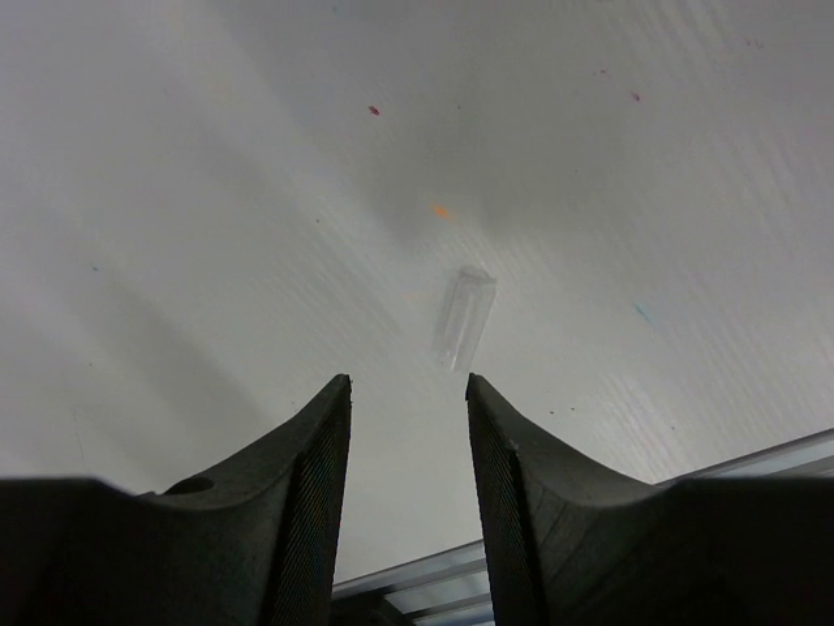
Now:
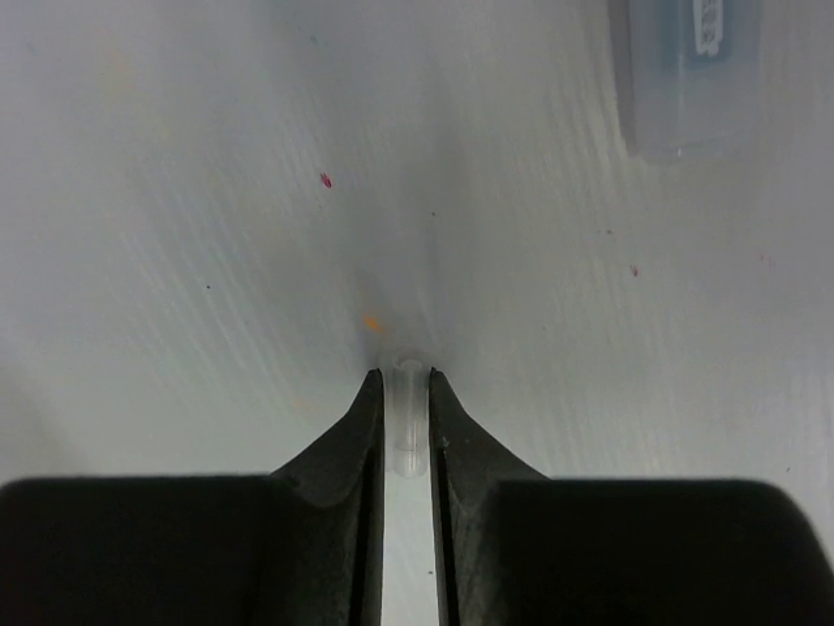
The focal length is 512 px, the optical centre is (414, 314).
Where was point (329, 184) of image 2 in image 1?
[377, 113]
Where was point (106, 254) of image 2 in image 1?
[246, 221]
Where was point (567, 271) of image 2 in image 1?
[579, 117]
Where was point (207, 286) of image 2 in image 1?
[318, 221]
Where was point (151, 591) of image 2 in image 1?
on the gripper
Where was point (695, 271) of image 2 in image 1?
[689, 78]
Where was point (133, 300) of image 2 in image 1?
[272, 249]
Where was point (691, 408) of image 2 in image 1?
[731, 202]
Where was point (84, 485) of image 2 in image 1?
on the gripper
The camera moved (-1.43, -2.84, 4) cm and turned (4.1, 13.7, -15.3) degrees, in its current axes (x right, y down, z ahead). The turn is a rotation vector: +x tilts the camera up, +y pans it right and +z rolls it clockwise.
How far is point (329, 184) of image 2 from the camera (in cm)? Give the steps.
Match in image 1: (377, 113)
Lens distortion: small
Without the rotation = (377, 113) rotated by (-4.1, -13.7, 15.3) degrees = (305, 129)
Parallax in y = 129 - 184 = -55 px
Pixels from centre = 129 - 314 = -185 px
Depth = (focal length * move down - pixels from centre * move ahead) / parallax = (512 * (-2.84) - (-185) * 4) / (-55) = (-1454.08 - (-740)) / (-55) = -714.08 / (-55) = 13.0 cm
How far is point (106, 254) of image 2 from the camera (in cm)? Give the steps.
Match in image 1: (246, 221)
Lens distortion: small
Without the rotation = (246, 221) rotated by (-4.1, -13.7, 15.3) degrees = (131, 188)
Parallax in y = 188 - 254 = -66 px
Pixels from centre = 188 - 314 = -126 px
Depth = (focal length * move down - pixels from centre * move ahead) / parallax = (512 * (-2.84) - (-126) * 4) / (-66) = (-1454.08 - (-504)) / (-66) = -950.08 / (-66) = 14.4 cm
